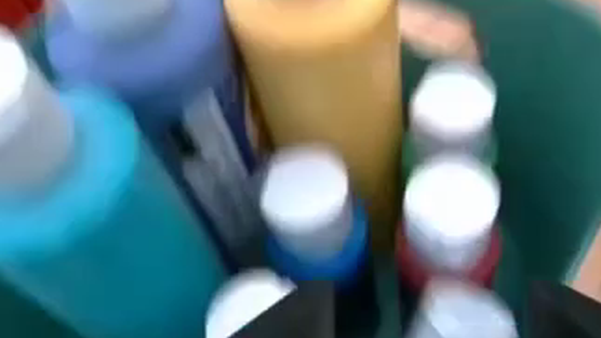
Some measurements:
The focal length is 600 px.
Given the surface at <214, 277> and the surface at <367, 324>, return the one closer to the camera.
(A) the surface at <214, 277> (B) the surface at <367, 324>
(A)

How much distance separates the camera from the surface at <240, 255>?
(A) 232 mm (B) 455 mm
(A)

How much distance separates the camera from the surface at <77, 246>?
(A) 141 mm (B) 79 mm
(A)

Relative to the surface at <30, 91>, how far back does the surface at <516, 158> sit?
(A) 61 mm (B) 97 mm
(B)

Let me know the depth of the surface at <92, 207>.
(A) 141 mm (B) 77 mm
(A)

